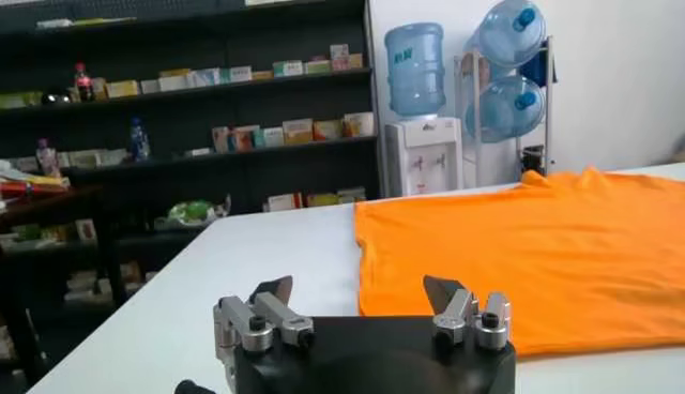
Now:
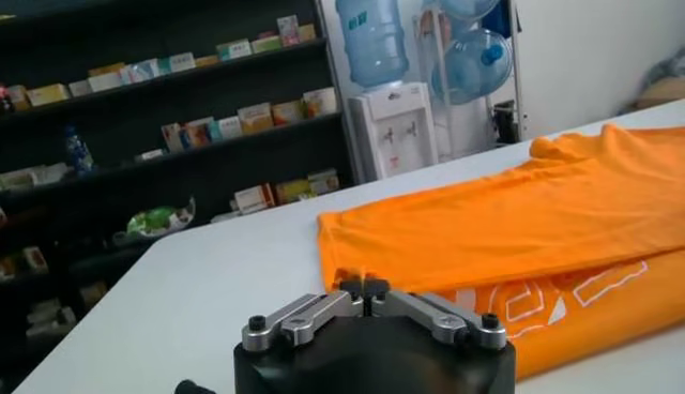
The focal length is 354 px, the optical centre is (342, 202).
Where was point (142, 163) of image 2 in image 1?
[191, 158]
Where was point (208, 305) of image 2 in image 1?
[262, 267]
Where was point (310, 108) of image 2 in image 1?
[349, 129]
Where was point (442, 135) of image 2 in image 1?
[469, 169]
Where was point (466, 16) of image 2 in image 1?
[505, 63]
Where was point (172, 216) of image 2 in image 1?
[210, 210]
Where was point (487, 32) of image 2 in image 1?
[523, 80]
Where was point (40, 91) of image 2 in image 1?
[117, 85]
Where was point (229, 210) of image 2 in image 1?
[261, 211]
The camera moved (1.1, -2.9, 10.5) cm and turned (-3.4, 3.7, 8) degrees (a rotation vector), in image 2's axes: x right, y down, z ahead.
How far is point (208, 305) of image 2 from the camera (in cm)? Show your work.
In image 1: (262, 267)
Lens distortion: small
Without the rotation = (262, 267) rotated by (3.4, -3.7, -8) degrees = (247, 259)
Parallax in y = 259 − 305 = -46 px
Pixels from centre = 259 − 202 = 57 px
Depth = (focal length × move down − pixels from centre × move ahead) / parallax = (354 × (-2.9) − 57 × 10.5) / (-46) = (-1026.6 − 598.5) / (-46) = -1625.1 / (-46) = 35.3 cm
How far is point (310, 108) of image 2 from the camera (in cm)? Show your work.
In image 1: (349, 129)
Lens distortion: small
Without the rotation = (349, 129) rotated by (3.4, -3.7, -8) degrees = (314, 108)
Parallax in x = 314 − 310 = 4 px, too small to triangulate
Estimated depth ≈ 158.9 cm
